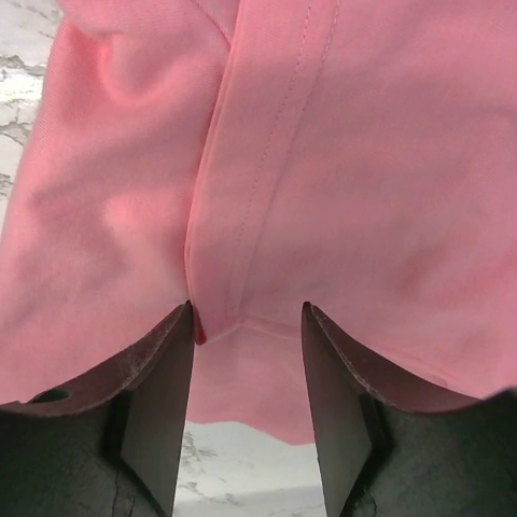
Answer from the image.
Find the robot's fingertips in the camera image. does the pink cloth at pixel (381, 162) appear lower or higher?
In the camera image, the pink cloth at pixel (381, 162) appears higher than the robot's fingertips.
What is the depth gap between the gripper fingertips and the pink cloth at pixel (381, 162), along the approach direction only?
Still 2.8 centimeters.
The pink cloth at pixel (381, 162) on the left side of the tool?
No.
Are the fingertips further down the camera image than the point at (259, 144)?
Yes.
